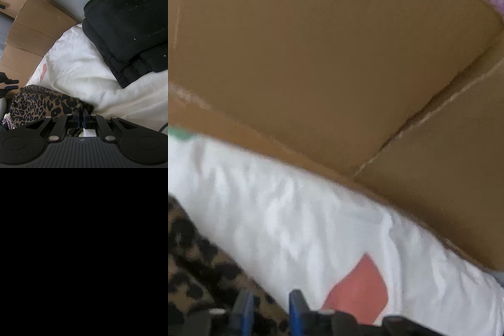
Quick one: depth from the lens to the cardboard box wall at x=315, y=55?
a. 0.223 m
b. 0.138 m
a
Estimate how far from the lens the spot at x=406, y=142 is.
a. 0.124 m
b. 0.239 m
b
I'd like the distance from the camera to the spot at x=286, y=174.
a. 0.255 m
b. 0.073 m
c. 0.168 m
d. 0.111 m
a
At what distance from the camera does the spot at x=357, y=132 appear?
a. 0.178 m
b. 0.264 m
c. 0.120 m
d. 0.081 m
b
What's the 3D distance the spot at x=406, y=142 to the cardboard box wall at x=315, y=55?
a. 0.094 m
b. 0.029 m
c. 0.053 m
a
